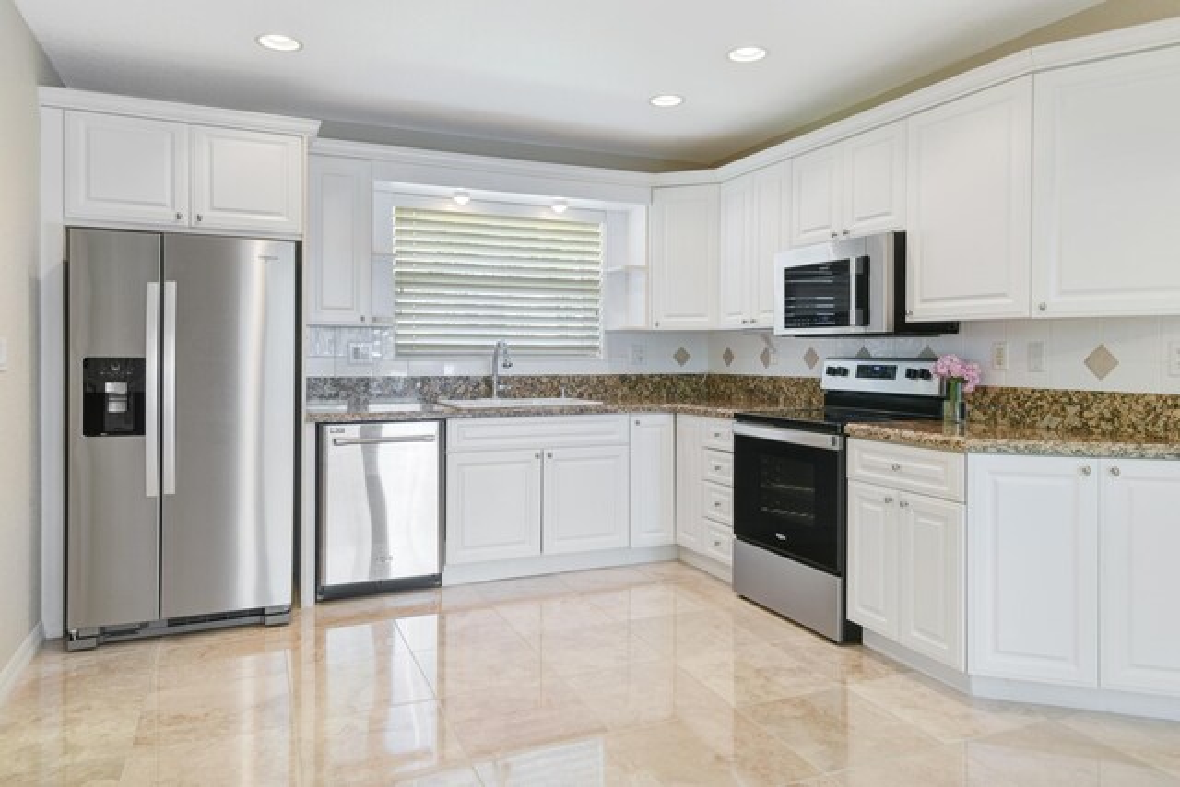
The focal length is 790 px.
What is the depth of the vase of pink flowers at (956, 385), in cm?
326.6
